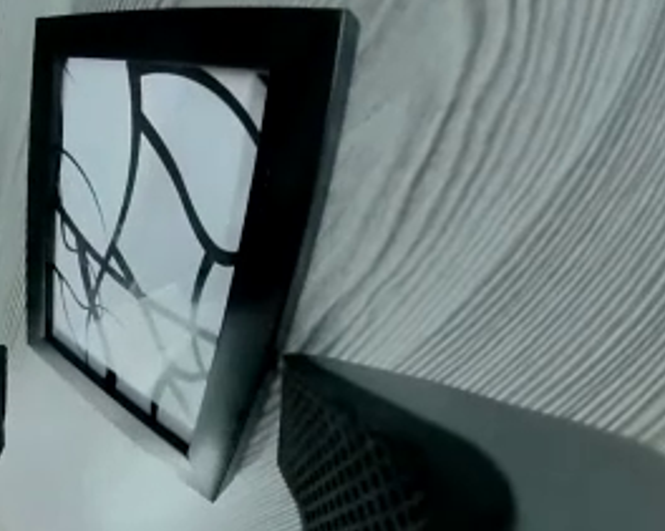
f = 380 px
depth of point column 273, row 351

About 11.1 cm from the camera.

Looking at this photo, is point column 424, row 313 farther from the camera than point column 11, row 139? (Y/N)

N.

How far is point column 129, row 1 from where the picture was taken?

9.1 cm, roughly.

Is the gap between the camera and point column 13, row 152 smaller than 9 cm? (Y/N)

N.

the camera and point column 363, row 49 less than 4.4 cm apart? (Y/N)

N.

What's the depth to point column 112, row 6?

Point column 112, row 6 sits about 9.2 cm away.

